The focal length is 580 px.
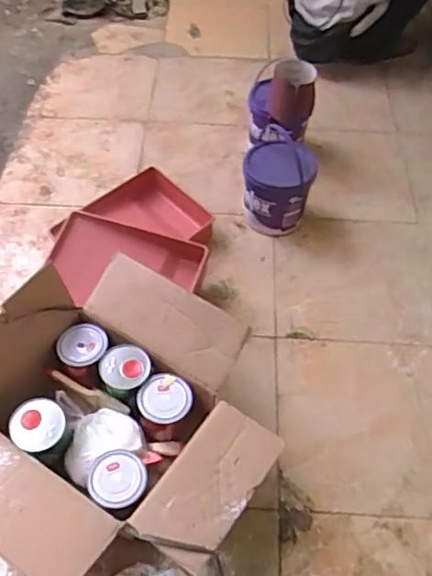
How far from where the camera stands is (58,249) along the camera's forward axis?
1.410 meters

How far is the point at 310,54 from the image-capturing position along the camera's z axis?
1.940 metres

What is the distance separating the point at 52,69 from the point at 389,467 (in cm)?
168.2

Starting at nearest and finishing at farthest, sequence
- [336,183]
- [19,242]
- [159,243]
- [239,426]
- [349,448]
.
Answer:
1. [239,426]
2. [349,448]
3. [159,243]
4. [19,242]
5. [336,183]

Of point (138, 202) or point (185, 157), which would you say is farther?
point (185, 157)

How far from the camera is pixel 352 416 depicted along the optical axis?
125.7cm

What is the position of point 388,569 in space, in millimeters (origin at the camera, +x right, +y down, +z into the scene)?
(319, 521, 1072)

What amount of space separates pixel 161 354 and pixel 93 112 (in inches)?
41.81

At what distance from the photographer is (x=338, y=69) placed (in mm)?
1969

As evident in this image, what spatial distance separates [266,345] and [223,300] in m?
0.171

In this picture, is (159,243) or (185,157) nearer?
(159,243)

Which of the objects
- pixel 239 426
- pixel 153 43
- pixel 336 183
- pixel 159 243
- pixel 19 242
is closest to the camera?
pixel 239 426

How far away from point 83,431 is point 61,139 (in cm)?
104.1

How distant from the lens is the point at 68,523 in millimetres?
946

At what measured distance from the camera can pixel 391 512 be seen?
1.136 meters

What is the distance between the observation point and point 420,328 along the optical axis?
141.6cm

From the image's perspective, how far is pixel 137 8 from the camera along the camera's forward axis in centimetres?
237.1

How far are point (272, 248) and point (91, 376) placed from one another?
0.634 m

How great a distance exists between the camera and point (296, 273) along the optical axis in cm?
150.4

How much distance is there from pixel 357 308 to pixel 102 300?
24.82 inches

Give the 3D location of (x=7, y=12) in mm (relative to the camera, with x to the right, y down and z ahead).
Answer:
(-844, -1117, 2319)

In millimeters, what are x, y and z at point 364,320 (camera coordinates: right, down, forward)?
(362, 79, 1415)

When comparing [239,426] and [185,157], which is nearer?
[239,426]
